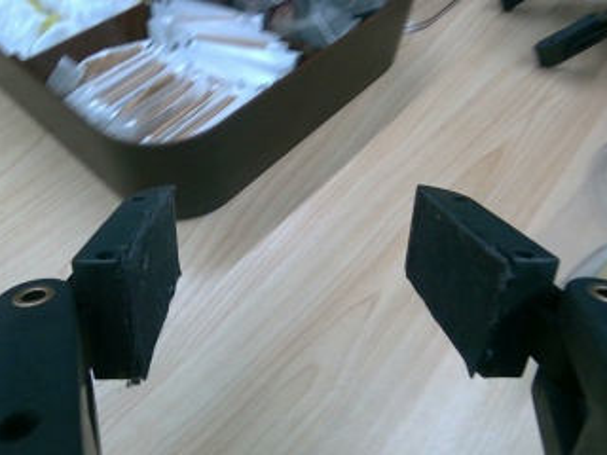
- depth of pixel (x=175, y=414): 17.6 cm
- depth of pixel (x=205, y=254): 22.0 cm
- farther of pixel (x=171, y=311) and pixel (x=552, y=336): pixel (x=171, y=311)
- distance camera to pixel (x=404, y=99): 30.4 cm
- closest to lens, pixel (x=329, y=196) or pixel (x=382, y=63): pixel (x=329, y=196)
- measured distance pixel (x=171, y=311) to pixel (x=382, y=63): 22.6 cm
